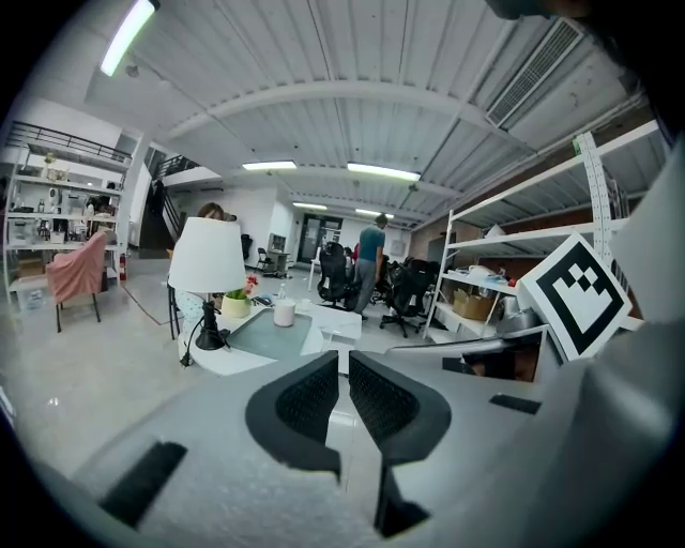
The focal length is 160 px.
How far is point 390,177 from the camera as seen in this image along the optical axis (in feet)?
10.255

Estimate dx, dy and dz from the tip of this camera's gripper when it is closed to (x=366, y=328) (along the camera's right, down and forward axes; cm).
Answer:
(37.0, 81.8, 232.5)

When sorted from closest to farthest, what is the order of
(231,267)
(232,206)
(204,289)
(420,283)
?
1. (204,289)
2. (231,267)
3. (420,283)
4. (232,206)

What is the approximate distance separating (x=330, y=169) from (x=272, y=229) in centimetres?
273.6

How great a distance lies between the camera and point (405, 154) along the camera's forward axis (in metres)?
2.328

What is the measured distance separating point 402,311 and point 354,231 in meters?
3.542

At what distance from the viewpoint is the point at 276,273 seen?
451.8cm

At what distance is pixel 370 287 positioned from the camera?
2.514 metres

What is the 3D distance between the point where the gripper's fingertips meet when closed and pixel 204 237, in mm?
397

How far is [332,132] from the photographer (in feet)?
6.877

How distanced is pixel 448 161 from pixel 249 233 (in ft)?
18.248

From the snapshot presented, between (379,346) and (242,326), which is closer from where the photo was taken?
(242,326)

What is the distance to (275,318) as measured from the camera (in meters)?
0.606

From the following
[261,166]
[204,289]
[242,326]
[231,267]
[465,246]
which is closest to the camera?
[204,289]

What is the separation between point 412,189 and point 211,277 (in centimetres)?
337.9

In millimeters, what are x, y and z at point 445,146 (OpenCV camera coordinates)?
(1552, -1903, 1811)

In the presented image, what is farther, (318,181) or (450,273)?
(318,181)

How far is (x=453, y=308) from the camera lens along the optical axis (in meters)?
1.699

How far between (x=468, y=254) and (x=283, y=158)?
4.118m

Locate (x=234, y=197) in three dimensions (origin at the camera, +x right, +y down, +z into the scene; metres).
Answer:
(-3.699, -2.590, 4.684)

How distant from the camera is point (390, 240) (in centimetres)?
518.8

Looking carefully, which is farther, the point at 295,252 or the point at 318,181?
the point at 295,252

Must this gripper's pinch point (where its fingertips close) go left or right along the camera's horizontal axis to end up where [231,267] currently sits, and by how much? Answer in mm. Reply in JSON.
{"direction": "left", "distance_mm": 279}

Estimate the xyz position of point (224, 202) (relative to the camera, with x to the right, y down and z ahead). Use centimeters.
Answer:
(-416.1, -246.1, 470.1)

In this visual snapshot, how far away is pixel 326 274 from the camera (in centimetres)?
228.9

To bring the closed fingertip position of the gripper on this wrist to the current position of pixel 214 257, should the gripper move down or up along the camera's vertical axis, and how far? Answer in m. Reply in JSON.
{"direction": "up", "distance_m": 0.088}

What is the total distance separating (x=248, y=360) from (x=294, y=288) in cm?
356.0
